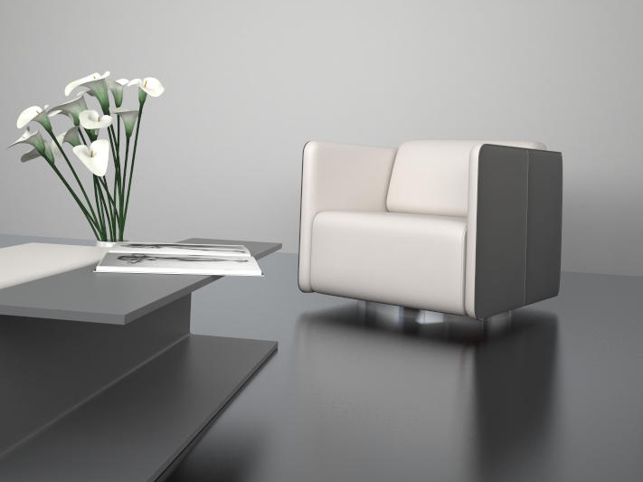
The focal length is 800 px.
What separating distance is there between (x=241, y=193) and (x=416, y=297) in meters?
2.45

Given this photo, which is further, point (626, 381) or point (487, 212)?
point (487, 212)

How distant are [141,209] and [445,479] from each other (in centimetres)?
408

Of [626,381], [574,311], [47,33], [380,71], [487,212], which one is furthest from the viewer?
[47,33]

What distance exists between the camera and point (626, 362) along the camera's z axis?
8.37 feet

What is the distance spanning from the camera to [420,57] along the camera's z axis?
4893 millimetres

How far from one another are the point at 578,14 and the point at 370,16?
124 cm

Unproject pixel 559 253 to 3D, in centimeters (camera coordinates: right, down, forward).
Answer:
(100, 5, 347)

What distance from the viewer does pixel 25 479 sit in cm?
136

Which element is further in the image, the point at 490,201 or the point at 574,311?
the point at 574,311

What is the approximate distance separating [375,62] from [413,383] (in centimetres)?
315

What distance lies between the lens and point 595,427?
1887 mm

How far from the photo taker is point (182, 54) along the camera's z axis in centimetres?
516

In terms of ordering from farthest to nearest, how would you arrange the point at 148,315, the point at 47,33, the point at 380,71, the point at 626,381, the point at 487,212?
the point at 47,33
the point at 380,71
the point at 487,212
the point at 626,381
the point at 148,315

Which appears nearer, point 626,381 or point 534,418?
point 534,418

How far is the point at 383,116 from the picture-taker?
4.96 m

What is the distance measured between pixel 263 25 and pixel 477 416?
3684 mm

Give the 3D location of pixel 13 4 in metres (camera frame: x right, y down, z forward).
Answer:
(-2.18, -1.66, 5.35)

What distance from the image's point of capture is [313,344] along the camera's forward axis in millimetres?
2552

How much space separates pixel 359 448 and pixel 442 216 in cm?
171

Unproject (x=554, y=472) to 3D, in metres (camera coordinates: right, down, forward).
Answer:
(0.43, 0.43, 1.59)

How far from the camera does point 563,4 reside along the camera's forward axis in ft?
15.5

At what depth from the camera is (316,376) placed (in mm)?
2179
